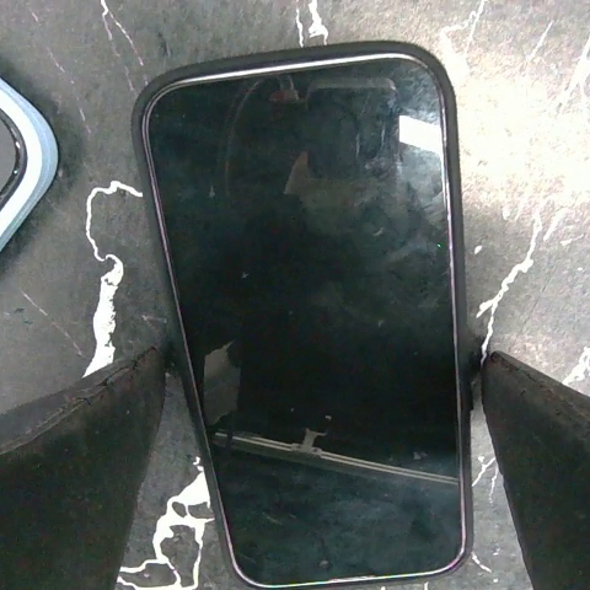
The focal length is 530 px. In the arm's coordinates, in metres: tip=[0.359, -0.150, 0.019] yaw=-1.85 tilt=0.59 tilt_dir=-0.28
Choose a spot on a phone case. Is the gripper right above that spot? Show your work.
Phone case: pixel (305, 58)
Spot straight below the gripper: (321, 363)
Error right in the image ≈ -0.003 m
Error up in the image ≈ 0.077 m
Image right, in the arm's axes = (cos(yaw), sin(yaw)) = (cos(-1.85), sin(-1.85)) = (-0.276, -0.961)
Image up, in the arm's axes = (-sin(yaw), cos(yaw)) = (0.961, -0.276)
Move = error right * image right + error up * image up = -0.003 * (-0.276, -0.961) + 0.077 * (0.961, -0.276) = (0.075, -0.018) m
New position = tip + move = (0.359, -0.150) + (0.075, -0.018) = (0.434, -0.168) m
Distance to move = sqrt(0.075^2 + (-0.018)^2) = 0.077 m
Lined up (within 0.02 m)? 0.077 >= 0.02, so no
